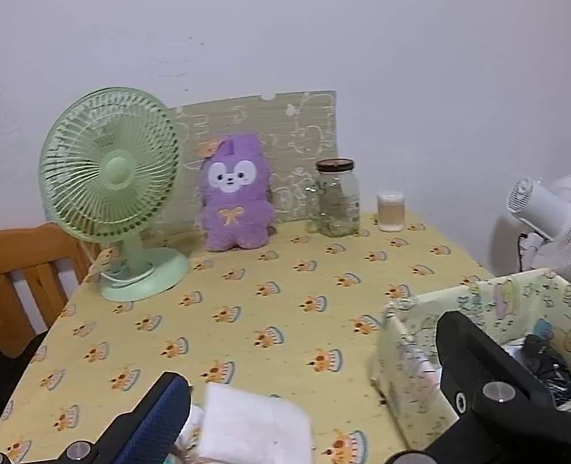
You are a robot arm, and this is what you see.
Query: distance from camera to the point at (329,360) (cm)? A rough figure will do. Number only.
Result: 36
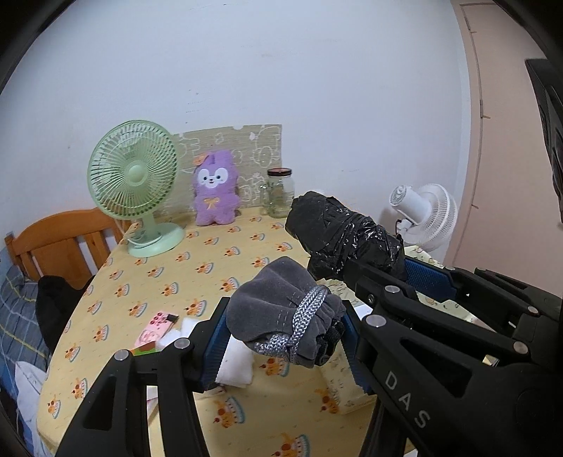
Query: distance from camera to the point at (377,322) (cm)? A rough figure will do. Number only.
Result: 6
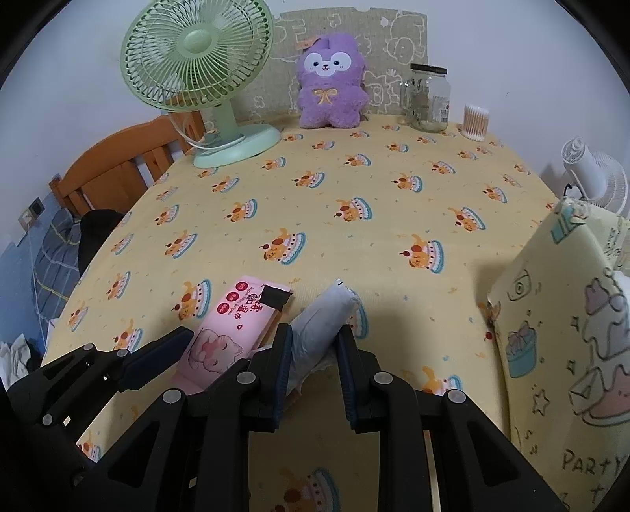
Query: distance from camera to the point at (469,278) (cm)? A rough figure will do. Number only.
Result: 16
